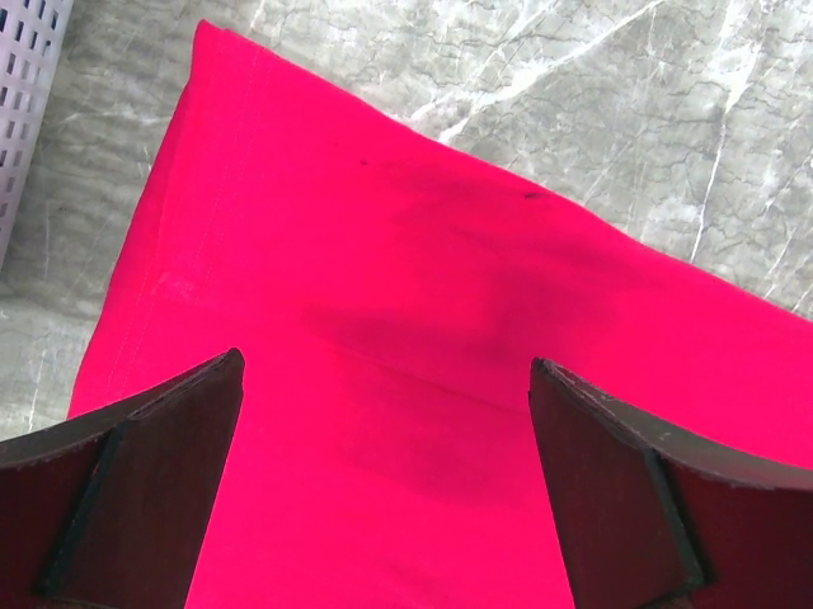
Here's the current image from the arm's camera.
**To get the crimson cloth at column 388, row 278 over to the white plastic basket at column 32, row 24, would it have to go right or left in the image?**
Left.

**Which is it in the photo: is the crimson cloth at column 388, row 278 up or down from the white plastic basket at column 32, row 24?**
Down.

